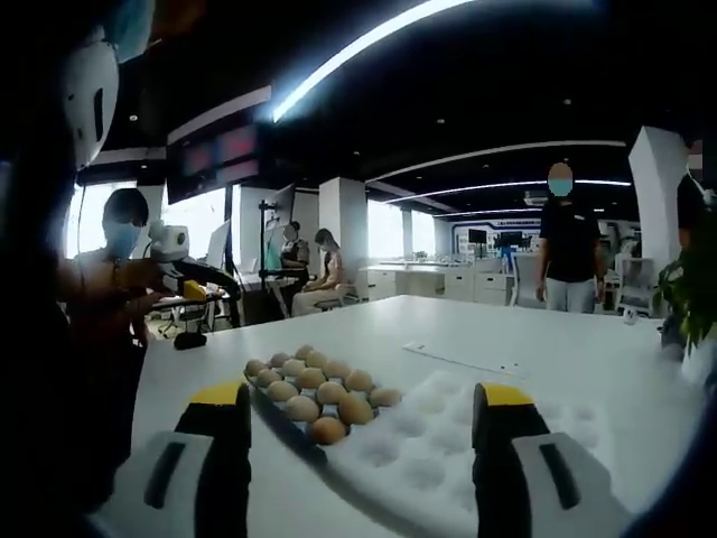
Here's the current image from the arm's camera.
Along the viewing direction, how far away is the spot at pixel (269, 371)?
30.9 cm
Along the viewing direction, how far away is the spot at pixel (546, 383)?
28.4 cm
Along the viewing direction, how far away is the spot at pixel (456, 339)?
56.3 cm
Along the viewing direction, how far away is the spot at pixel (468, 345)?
51.1 cm
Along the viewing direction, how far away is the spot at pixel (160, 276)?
30.3 cm
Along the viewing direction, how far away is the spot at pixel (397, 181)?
504.9 cm
